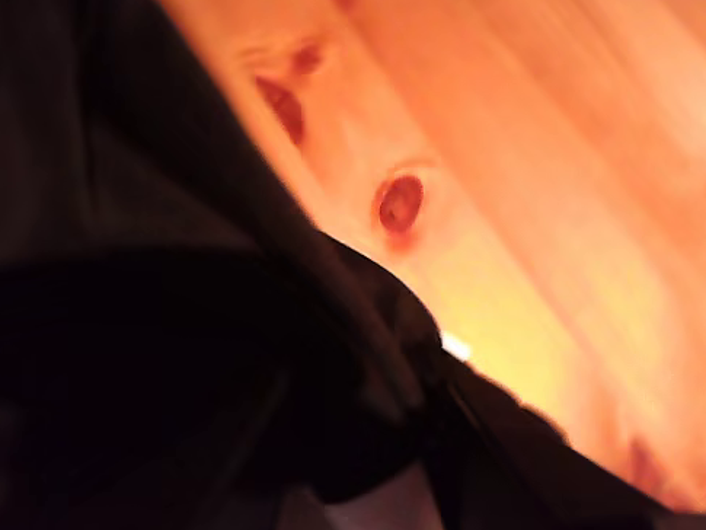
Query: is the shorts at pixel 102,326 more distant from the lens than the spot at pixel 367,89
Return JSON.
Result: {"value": false}
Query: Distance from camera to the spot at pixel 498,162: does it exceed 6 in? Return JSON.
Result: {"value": true}
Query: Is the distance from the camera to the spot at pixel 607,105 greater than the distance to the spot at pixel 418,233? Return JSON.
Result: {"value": true}
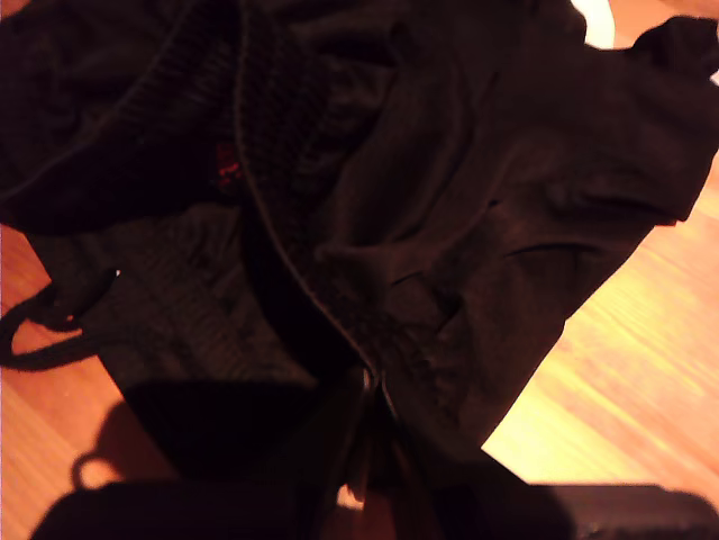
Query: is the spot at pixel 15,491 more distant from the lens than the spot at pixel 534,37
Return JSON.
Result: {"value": false}
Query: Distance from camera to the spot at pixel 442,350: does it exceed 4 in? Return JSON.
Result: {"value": true}
